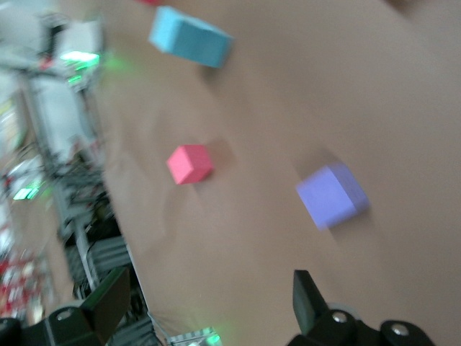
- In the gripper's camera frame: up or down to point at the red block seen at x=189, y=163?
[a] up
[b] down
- a
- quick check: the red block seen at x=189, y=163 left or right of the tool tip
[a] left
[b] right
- a
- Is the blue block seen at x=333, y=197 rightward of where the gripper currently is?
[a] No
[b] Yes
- b
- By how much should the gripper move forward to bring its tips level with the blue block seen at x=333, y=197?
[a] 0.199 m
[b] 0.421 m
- a
